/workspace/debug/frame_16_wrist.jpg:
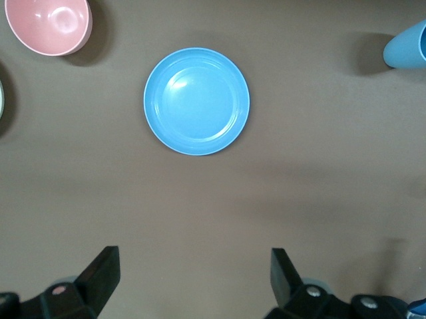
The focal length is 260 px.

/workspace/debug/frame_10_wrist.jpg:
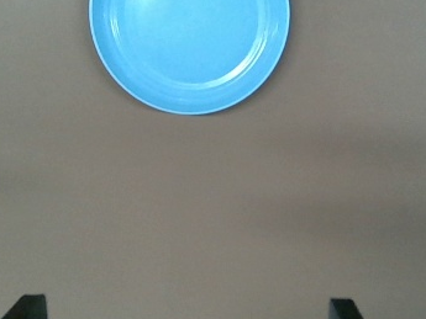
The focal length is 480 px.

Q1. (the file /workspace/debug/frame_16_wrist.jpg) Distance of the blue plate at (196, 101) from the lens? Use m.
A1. 0.498 m.

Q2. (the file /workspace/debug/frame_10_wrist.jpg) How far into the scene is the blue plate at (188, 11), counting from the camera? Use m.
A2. 0.483 m.

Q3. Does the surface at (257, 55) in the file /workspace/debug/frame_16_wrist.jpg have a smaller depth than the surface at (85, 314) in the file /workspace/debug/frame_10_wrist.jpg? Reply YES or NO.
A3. YES.

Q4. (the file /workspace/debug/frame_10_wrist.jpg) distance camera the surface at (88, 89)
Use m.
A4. 0.513 m.

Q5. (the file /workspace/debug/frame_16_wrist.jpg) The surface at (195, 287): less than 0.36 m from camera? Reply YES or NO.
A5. NO.

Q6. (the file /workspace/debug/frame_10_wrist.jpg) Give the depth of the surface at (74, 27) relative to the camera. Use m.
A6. 0.496 m.

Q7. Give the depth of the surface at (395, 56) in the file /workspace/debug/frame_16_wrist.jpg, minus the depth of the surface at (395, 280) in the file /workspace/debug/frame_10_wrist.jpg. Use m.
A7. -0.117 m.

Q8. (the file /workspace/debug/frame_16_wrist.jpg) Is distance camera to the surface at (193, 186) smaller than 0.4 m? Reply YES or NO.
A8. NO.

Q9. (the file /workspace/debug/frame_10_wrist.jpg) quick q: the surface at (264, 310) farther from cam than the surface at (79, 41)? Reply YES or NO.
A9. YES.

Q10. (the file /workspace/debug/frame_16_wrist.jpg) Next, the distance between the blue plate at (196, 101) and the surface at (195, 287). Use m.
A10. 0.417 m.

